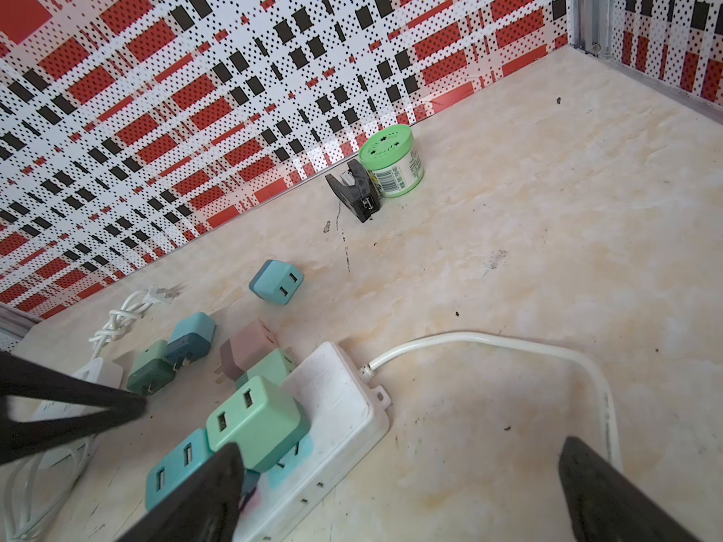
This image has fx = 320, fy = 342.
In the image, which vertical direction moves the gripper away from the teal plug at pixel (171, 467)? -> up
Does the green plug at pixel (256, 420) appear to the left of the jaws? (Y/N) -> Y
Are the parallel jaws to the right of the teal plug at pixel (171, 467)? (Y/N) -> Y
